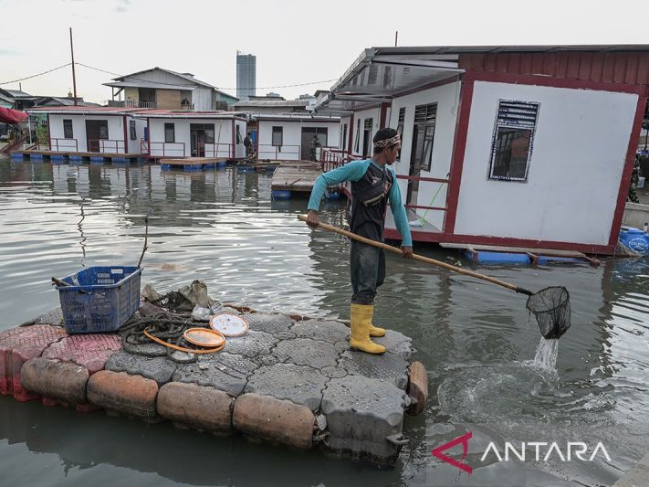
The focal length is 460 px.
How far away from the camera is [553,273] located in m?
8.73

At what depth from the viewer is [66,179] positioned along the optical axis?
20.8 meters

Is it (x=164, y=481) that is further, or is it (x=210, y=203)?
(x=210, y=203)

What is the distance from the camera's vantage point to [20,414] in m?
3.87

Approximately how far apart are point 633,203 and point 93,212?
50.3 feet

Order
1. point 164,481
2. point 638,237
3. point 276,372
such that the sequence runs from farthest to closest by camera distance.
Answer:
point 638,237
point 276,372
point 164,481

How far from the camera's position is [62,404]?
13.0 ft

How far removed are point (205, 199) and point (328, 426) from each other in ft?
45.1

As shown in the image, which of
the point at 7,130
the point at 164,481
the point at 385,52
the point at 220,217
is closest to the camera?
the point at 164,481

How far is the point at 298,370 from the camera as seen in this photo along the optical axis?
4.03 metres

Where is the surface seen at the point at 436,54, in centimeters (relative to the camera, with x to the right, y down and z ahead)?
(209, -353, 868)

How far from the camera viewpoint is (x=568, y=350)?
217 inches

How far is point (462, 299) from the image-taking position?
23.5 ft

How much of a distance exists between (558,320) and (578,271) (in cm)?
485

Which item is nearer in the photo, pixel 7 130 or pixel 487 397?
pixel 487 397

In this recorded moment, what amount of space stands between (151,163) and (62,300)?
98.0 ft

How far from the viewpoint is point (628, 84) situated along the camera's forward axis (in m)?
9.25

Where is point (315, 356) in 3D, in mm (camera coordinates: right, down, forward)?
(-86, 1054, 4304)

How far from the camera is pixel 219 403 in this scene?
3.58m

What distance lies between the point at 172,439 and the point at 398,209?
9.31 feet

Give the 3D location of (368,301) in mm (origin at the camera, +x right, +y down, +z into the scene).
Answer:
(411, 541, 4361)

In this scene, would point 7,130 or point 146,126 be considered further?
point 7,130

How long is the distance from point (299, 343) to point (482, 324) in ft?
9.32
